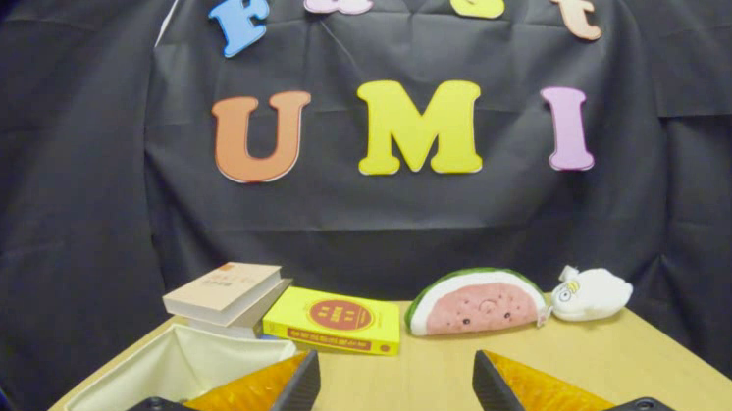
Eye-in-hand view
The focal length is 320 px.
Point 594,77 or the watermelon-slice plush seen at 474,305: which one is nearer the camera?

the watermelon-slice plush seen at 474,305

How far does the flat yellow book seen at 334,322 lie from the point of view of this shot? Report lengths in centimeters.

approx. 57.8 centimetres

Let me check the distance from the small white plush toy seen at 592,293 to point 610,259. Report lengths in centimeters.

approx. 46.6 centimetres

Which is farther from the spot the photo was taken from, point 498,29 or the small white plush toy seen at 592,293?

point 498,29

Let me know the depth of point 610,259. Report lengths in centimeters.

approx. 83.7 centimetres

